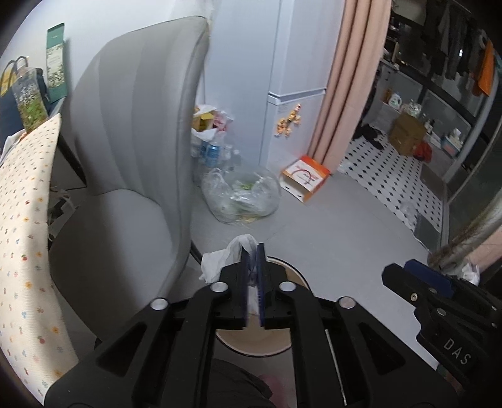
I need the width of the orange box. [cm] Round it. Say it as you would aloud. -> twenty-two centimetres
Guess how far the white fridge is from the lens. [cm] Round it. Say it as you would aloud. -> sixty centimetres
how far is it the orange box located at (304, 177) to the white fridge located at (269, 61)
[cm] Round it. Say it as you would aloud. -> sixty-eight centimetres
